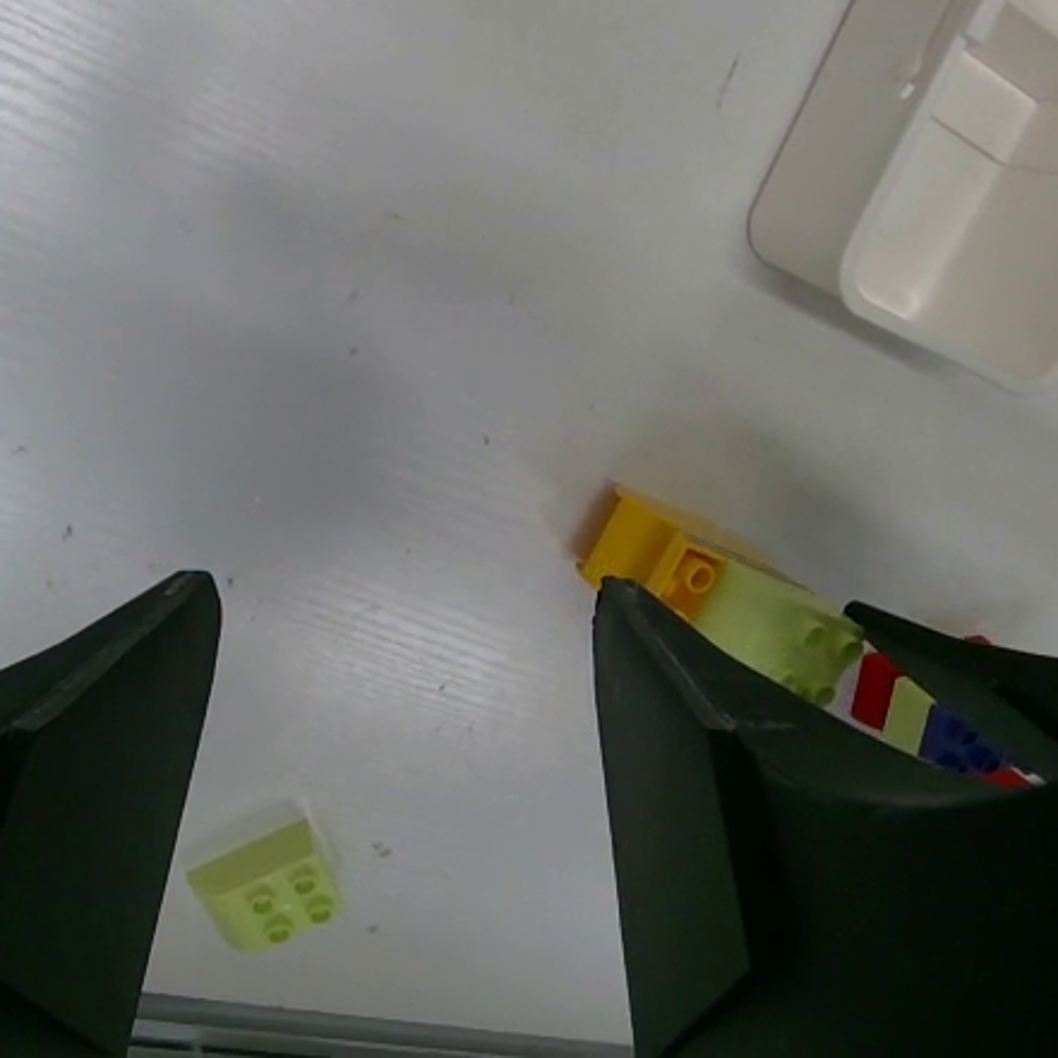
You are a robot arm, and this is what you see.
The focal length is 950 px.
Query: is the lime green lego at (x=269, y=891) thinner than 30 mm across
Write 1 for yes and 0 for no.
Result: 0
Query: What's the depth to the narrow white container at (x=989, y=140)? Reply in plain English.
Result: The camera is separated from the narrow white container at (x=989, y=140) by 320 mm.
Query: please estimate depth for the lime green lego at (x=269, y=891)
Reply in plain English.
Result: In camera coordinates, the lime green lego at (x=269, y=891) has a depth of 330 mm.
